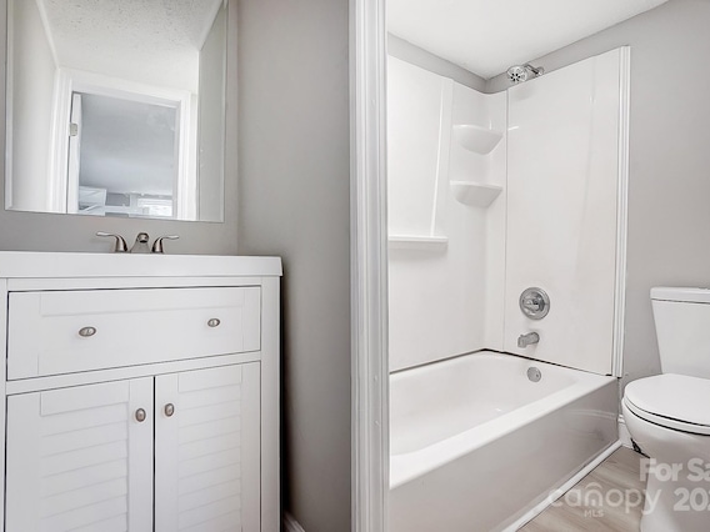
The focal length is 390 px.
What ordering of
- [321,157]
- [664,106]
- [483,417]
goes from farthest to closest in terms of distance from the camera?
1. [483,417]
2. [664,106]
3. [321,157]

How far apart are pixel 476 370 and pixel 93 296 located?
6.81ft

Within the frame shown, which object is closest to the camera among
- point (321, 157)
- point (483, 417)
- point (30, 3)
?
point (321, 157)

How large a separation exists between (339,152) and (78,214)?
42.3 inches

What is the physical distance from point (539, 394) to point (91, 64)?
2.68m

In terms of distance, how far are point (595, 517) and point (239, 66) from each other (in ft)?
7.85

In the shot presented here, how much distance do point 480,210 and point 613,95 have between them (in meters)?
0.94

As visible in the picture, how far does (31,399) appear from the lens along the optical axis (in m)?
1.00

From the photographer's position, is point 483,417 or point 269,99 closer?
point 269,99

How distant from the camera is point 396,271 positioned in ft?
6.98

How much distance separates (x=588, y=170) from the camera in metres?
2.12

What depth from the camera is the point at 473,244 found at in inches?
98.7

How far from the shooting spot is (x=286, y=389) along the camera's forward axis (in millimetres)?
1368

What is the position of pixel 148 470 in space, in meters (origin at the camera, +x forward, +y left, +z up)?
(1.12, 0.58, -0.58)

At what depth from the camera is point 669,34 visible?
6.06 feet

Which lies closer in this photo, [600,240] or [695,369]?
[695,369]

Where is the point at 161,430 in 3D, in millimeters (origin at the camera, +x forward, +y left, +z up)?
(1135, 555, -474)

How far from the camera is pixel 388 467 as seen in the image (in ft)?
3.30

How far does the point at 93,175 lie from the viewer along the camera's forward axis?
151cm

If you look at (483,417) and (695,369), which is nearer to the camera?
(695,369)

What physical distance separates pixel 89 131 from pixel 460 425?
7.40 feet

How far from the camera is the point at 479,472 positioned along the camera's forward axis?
1272mm

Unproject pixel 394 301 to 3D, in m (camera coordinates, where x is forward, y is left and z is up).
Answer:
(2.13, -0.22, -0.20)
